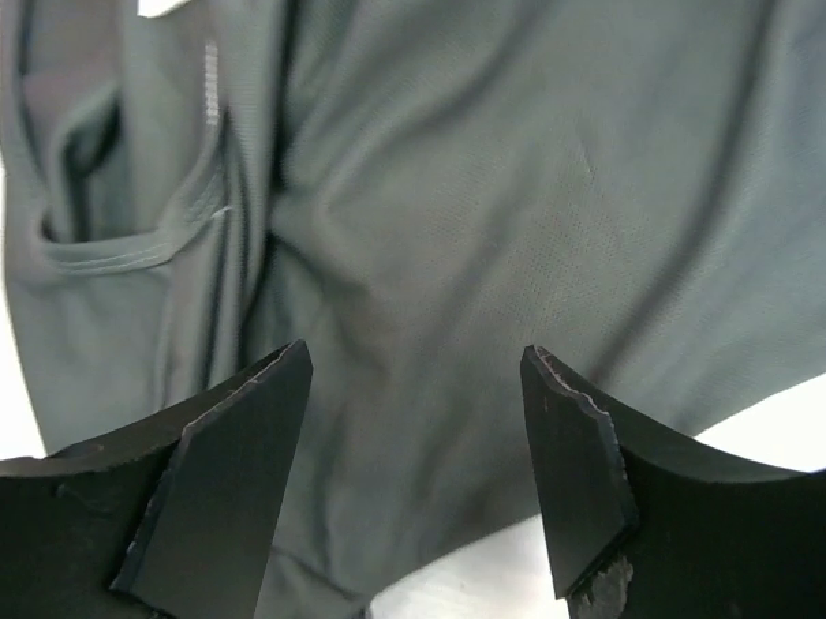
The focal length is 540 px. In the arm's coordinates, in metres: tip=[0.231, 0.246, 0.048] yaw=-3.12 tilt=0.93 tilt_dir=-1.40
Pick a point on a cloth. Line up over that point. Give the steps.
Cloth: at (426, 169)
Spot straight below the gripper: (438, 351)
Offset right in the picture ≈ -0.005 m
Offset up in the picture ≈ 0.062 m
Picture right, in the arm's axes = (cos(yaw), sin(yaw)) = (cos(-3.12), sin(-3.12)) = (-1.000, -0.022)
Picture up, in the arm's axes = (-sin(yaw), cos(yaw)) = (0.022, -1.000)
Move = offset right * picture right + offset up * picture up = -0.005 * (-1.000, -0.022) + 0.062 * (0.022, -1.000) = (0.006, -0.062) m
New position = tip + move = (0.231, 0.246) + (0.006, -0.062) = (0.237, 0.184) m
Distance to move = sqrt(0.006^2 + (-0.062)^2) = 0.062 m
Lined up to begin with (within 0.02 m)? 0.062 >= 0.02, so no
